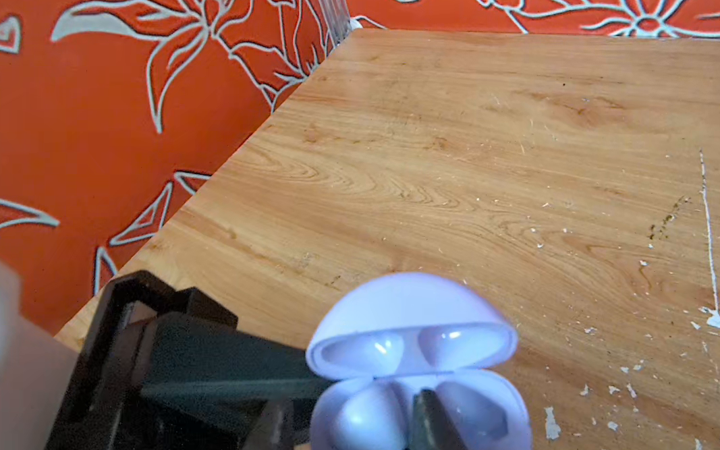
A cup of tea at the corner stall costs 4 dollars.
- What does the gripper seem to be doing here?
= It seems to be handling an open, pale purple case.
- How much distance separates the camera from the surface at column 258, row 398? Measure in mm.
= 123
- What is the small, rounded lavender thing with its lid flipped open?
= An earbud charging case
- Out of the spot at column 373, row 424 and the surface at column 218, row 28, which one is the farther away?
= surface at column 218, row 28
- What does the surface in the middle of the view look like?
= It is a worn, wood-grain surface with scratches and pale flecks.
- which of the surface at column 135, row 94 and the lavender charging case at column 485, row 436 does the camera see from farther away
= surface at column 135, row 94
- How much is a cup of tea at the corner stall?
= A cup of tea there costs 4 dollars.
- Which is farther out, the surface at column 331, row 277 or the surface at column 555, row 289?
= surface at column 331, row 277
